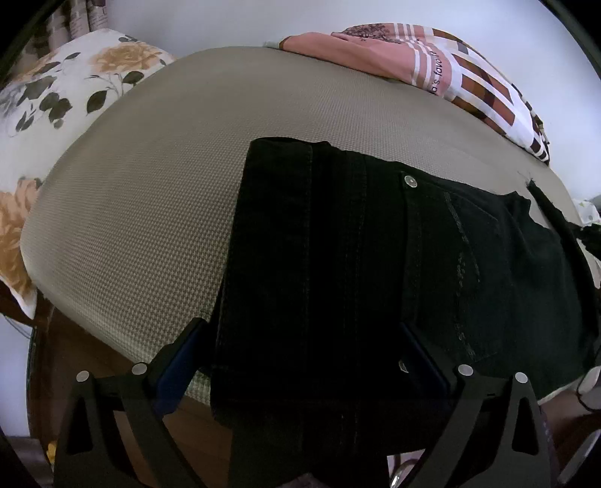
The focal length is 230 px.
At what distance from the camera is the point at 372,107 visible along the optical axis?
0.25m

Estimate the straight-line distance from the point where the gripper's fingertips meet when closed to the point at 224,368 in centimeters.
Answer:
6.0

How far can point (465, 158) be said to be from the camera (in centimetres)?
23.0

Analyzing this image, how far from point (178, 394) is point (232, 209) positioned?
12.2 centimetres

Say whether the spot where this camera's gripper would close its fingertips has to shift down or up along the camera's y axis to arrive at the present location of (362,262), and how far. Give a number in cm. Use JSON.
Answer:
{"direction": "up", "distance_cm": 3.1}

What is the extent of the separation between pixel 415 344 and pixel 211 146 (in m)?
0.21

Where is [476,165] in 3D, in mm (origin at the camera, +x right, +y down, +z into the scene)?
(233, -118, 229)

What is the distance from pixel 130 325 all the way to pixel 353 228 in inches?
5.69

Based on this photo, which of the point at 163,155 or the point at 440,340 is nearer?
the point at 440,340

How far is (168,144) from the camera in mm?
183

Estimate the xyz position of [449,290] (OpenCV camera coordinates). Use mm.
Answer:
(82, 21, 111)

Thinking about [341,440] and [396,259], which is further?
[396,259]

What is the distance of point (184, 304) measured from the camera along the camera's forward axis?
122mm

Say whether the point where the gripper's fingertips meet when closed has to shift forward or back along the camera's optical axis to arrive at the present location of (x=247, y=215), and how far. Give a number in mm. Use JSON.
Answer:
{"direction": "back", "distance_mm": 29}

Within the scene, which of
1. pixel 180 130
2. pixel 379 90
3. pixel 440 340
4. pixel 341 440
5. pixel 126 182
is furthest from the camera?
pixel 379 90

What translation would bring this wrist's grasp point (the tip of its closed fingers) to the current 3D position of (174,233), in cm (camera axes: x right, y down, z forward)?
(-8.9, -4.9, 1.1)

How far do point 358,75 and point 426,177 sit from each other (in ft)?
1.03

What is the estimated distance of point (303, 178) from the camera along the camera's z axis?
0.362ft

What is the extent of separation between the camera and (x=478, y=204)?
0.15 metres

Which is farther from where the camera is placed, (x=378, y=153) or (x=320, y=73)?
(x=320, y=73)

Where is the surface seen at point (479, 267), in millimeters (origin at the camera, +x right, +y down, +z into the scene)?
(117, 9, 121)

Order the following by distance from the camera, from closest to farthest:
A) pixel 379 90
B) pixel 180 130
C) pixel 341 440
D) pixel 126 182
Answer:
pixel 341 440, pixel 126 182, pixel 180 130, pixel 379 90

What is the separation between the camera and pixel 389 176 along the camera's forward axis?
0.417 feet

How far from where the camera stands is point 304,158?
0.378ft

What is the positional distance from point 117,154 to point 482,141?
0.53m

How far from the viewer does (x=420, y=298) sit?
4.16 inches

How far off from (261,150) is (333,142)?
0.11 m
